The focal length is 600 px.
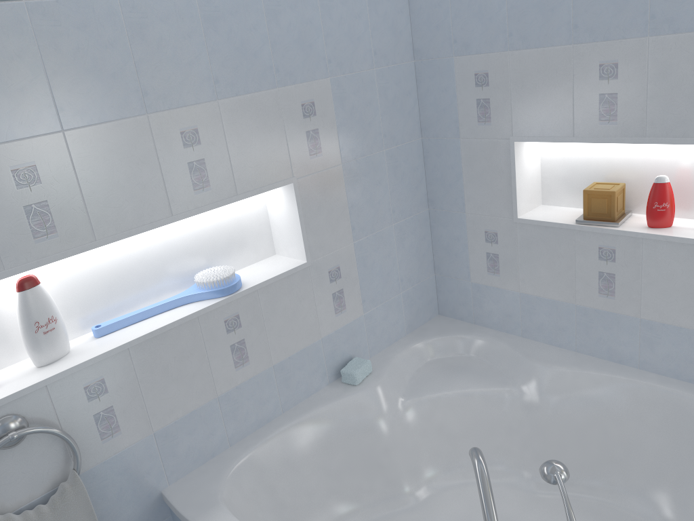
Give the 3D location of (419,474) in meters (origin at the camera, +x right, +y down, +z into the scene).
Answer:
(0.30, 0.88, 2.47)

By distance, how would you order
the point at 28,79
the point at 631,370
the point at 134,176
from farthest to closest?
the point at 631,370 → the point at 134,176 → the point at 28,79

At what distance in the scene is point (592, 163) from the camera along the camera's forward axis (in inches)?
93.9

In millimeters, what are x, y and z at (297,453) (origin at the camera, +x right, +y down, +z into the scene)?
(-189, 742, 2313)

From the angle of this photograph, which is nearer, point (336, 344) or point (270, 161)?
point (270, 161)

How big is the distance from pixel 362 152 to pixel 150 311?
41.2 inches

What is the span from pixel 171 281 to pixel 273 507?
91cm

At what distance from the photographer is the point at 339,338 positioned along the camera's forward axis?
2.54 metres

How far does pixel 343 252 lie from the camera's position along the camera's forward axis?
2.48m

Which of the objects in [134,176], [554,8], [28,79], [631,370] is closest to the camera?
[28,79]

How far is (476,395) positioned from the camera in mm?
2508

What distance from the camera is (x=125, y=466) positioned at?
1.94m

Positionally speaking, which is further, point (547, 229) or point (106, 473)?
point (547, 229)

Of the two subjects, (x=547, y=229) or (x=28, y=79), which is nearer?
(x=28, y=79)

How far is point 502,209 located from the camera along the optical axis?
2.53 m

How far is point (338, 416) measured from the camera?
2.40 meters

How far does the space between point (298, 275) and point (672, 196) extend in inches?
54.3

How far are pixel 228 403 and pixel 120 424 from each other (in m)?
0.40

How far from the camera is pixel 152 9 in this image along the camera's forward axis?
178 centimetres

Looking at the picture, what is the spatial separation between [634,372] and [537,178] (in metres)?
0.87

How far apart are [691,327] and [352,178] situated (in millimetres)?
1367

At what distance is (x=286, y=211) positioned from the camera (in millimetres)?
2326

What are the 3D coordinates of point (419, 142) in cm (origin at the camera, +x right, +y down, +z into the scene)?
(33, -53, 271)
